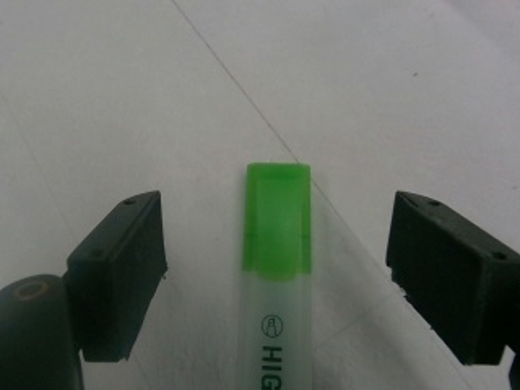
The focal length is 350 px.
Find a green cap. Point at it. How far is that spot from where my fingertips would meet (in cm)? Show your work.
Where the fingertips would meet: at (272, 215), depth ≈ 11.2 cm
Green cap: at (277, 195), depth ≈ 12.5 cm
Forward = object depth - fingertip depth = 12.5 - 11.2 = 1.3 cm
Right of the fingertips ≈ 0.3 cm
Down from the fingertips ≈ -0.6 cm
Total distance = √(forward² + right² + down²) = √(1.3² + 0.3² + (-0.6)²) = 1.5 cm
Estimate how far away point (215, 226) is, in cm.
14.0
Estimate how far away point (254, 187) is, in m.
0.128
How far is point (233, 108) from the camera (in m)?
0.152
